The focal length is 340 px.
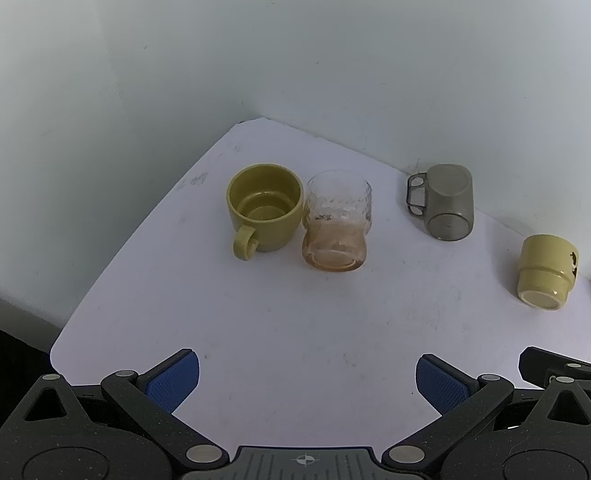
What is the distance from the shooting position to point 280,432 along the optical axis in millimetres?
329

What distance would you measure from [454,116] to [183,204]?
404 mm

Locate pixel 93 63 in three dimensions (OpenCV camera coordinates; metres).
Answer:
(-0.426, -0.375, 0.543)

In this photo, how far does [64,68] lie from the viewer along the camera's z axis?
1.596 ft

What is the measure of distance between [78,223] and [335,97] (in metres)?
0.653

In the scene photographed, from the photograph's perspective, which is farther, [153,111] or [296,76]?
[153,111]

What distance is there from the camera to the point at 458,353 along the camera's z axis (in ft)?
1.208

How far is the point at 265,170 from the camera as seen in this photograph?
0.451m

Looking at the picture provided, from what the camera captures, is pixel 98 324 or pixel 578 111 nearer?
pixel 578 111

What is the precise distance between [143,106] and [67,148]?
0.639ft

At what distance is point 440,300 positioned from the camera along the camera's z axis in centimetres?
40.5

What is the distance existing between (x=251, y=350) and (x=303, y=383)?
0.071 meters

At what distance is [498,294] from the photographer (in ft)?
1.333

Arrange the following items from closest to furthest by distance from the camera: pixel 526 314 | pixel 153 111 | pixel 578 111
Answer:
pixel 578 111
pixel 526 314
pixel 153 111

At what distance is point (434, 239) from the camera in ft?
1.479

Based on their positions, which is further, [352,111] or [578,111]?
[352,111]

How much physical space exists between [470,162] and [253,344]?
1.260 ft

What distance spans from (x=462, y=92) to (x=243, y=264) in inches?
14.17

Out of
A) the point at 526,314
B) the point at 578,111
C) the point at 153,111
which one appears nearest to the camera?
the point at 578,111

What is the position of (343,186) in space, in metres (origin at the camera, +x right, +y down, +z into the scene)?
(0.066, -0.075, 0.462)

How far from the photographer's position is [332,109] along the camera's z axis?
0.496m

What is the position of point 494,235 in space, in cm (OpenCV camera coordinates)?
(30.4, -1.0, 45.6)

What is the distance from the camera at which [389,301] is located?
40.5 cm
